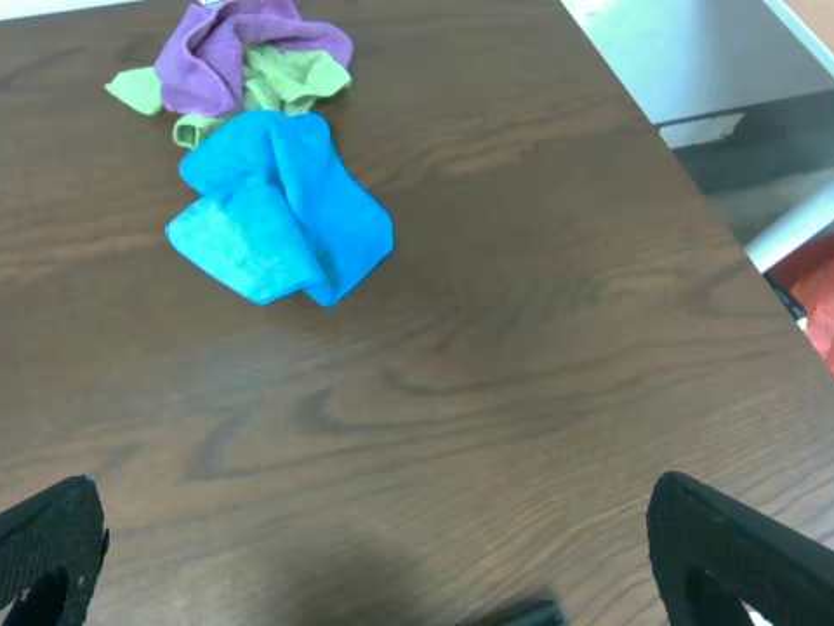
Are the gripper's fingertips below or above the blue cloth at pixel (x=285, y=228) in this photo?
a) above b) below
b)
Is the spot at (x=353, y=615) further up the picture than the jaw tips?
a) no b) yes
a)
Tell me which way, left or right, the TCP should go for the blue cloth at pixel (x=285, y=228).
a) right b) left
b)
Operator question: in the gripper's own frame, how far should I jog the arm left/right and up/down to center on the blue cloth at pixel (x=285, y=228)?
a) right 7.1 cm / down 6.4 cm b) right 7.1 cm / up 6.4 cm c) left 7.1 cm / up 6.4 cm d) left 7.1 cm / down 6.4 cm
d)
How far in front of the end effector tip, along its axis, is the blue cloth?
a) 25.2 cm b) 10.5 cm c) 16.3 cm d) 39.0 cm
d)
